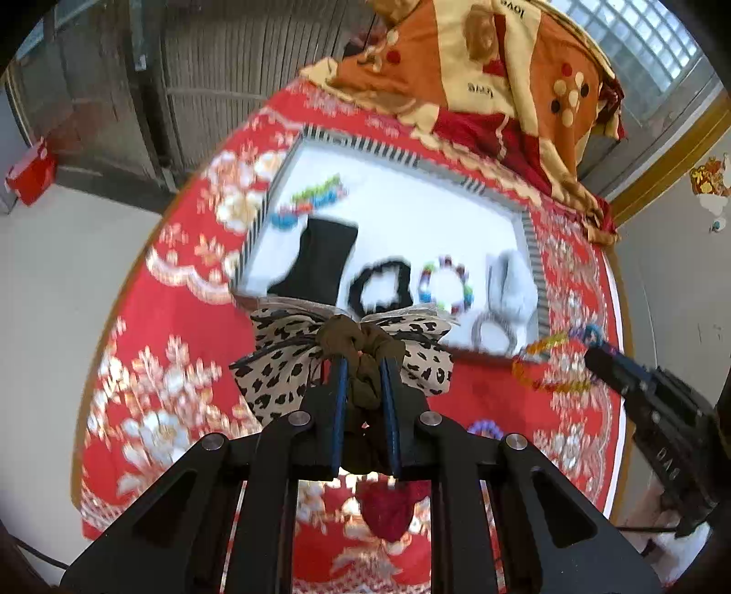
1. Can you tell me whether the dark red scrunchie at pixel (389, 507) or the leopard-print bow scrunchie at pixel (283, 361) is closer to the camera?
The leopard-print bow scrunchie
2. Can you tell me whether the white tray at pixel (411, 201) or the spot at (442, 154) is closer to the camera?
The white tray at pixel (411, 201)
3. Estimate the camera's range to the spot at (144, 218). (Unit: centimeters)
102cm
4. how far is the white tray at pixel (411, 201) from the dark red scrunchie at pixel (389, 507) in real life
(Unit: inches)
13in
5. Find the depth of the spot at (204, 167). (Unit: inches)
10in
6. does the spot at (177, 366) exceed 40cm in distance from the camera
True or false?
False
